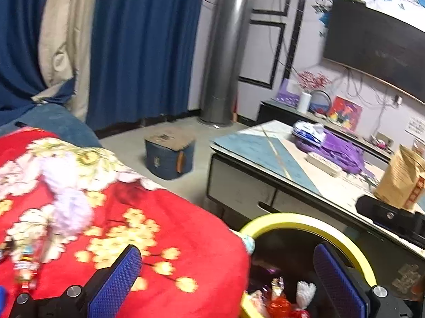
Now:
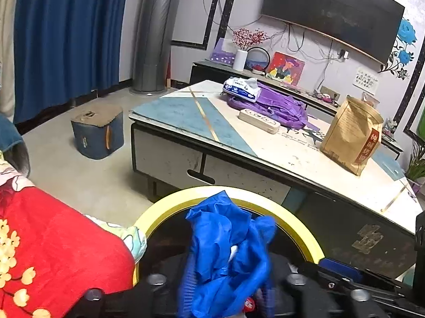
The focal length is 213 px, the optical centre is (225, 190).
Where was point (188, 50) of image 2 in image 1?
[254, 88]
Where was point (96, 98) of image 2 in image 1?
[165, 122]
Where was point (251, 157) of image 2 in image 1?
[317, 196]
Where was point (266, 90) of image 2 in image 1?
[329, 135]
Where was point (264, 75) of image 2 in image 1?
[326, 119]
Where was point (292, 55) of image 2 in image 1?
[351, 100]
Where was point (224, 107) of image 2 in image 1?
[293, 148]
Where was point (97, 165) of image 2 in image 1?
[166, 185]
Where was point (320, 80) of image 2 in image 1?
[376, 126]
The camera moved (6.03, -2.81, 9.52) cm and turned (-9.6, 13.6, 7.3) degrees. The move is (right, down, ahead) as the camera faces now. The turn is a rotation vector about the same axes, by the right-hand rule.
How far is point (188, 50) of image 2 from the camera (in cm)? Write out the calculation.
Match in image 1: (254, 88)
Lens distortion: too large to triangulate
Estimated depth ≈ 191.7 cm
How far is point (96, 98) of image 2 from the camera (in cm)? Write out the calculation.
Match in image 1: (165, 122)
Lens distortion: too large to triangulate
Estimated depth ≈ 172.3 cm
